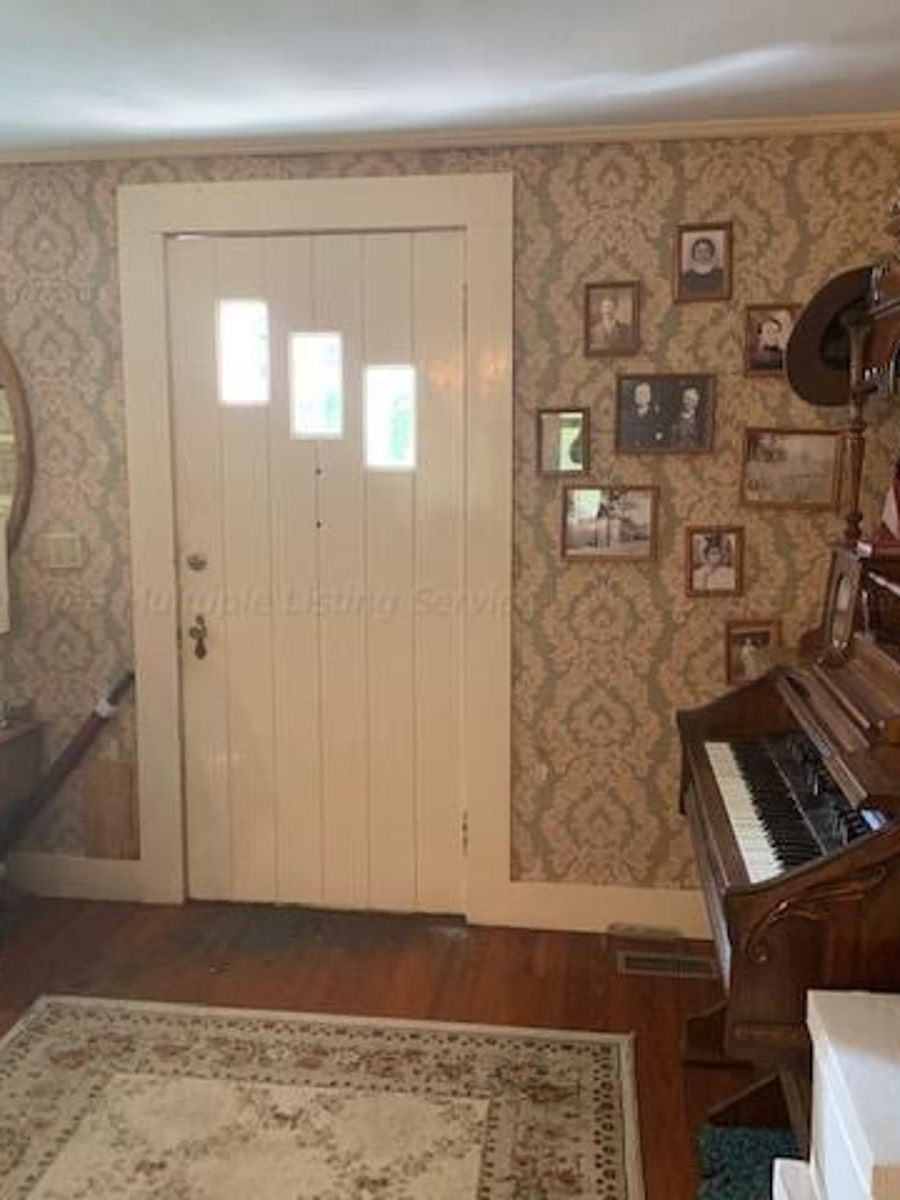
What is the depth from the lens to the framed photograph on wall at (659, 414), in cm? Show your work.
Edge pixels: (615, 414), (714, 414)
Actual size parallel to the image plane ~ 27.5 cm
Apparent size = 714 - 615 = 99 px
Focal length ~ 1110 px
Depth = focal length * actual size / apparent size = 1110 * 27.5 / 99 = 308.3 cm
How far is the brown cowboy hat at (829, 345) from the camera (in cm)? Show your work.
Edge pixels: (847, 268), (817, 408)
Actual size parallel to the image plane ~ 35.3 cm
Apparent size = sqrt((847 - 817)**2 + (408 - 268)**2) = 143 px
Depth = focal length * actual size / apparent size = 1110 * 35.3 / 143 = 274.0 cm
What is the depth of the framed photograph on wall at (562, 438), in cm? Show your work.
Edge pixels: (562, 408), (562, 475)
Actual size parallel to the image plane ~ 19.0 cm
Apparent size = 475 - 408 = 67 px
Depth = focal length * actual size / apparent size = 1110 * 19.0 / 67 = 314.8 cm
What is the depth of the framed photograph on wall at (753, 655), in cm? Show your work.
Edge pixels: (742, 620), (742, 682)
Actual size parallel to the image plane ~ 17.4 cm
Apparent size = 682 - 620 = 62 px
Depth = focal length * actual size / apparent size = 1110 * 17.4 / 62 = 311.5 cm
